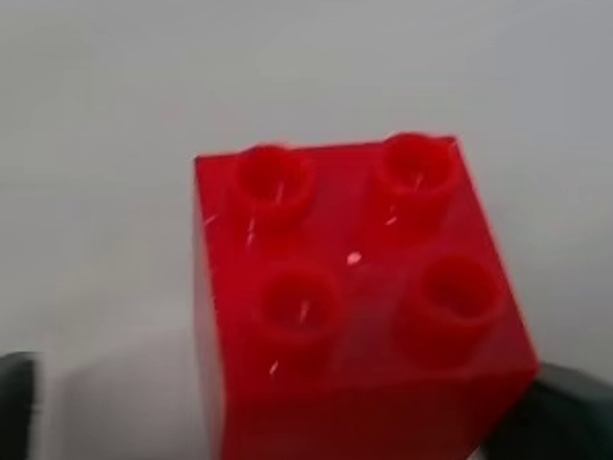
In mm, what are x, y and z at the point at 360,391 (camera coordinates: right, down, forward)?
(5, 15, 78)

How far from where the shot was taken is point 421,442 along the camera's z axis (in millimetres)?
90

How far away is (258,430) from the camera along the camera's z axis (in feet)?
0.267

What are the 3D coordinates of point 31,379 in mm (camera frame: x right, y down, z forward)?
(-34, 19, 97)

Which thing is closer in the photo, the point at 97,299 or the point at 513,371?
the point at 513,371

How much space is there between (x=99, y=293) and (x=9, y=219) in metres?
0.020

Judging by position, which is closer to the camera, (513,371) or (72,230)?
(513,371)

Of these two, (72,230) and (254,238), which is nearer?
(254,238)

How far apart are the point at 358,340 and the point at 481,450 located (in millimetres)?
26

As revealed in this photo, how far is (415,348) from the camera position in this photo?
0.079 metres

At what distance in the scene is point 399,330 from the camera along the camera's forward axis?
0.263 ft

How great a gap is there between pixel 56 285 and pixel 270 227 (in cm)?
4.3

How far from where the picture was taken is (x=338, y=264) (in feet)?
0.278

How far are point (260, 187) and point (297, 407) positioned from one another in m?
0.025

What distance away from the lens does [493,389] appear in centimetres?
8.3

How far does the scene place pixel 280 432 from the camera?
8.2 centimetres

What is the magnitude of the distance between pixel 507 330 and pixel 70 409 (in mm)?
55

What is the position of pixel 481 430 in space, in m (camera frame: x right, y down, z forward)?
(0.019, 0.022, 0.090)

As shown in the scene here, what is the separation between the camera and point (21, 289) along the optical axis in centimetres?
11.2

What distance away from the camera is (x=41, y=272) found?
0.374ft

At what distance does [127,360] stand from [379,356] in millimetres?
42
